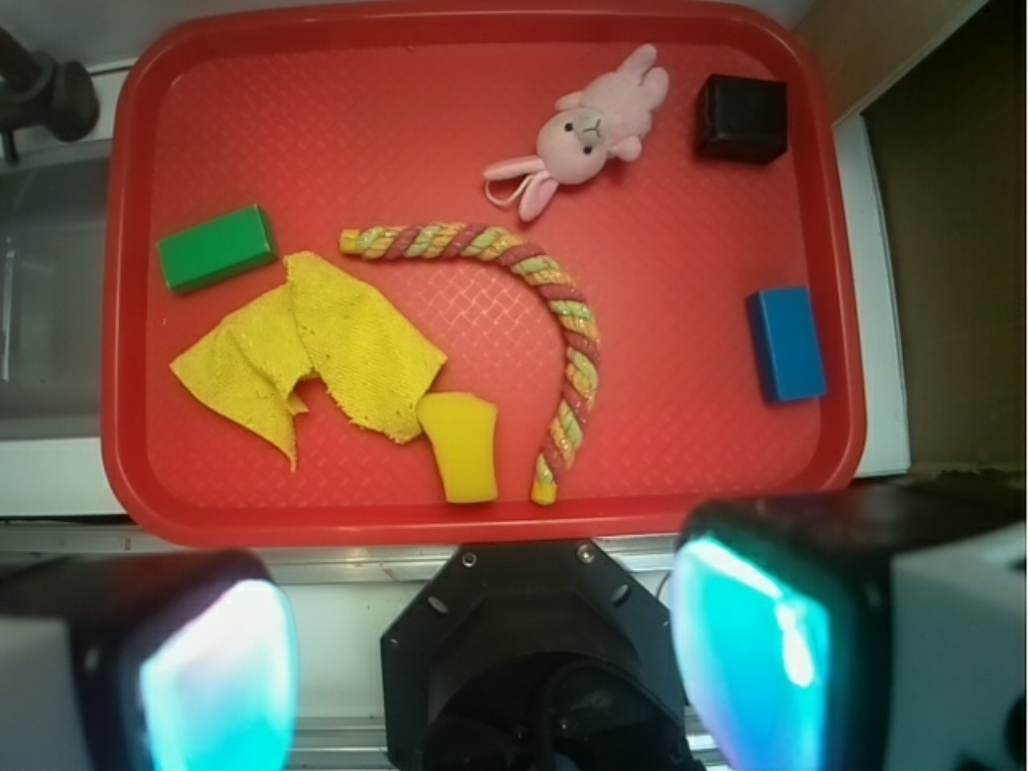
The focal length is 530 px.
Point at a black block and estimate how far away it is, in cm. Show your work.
Location: (739, 118)
Endpoints: (695, 115), (788, 124)
Size in the image = √((788 − 695)² + (124 − 115)²) = 93 px
Physical size ≈ 5.0 cm
Distance from the camera = focal length × physical size ÷ size in the image = 530 × 5.0 ÷ 93 = 28.5 cm
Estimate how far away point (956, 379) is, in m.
0.259
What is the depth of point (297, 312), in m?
0.261
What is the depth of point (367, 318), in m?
0.269
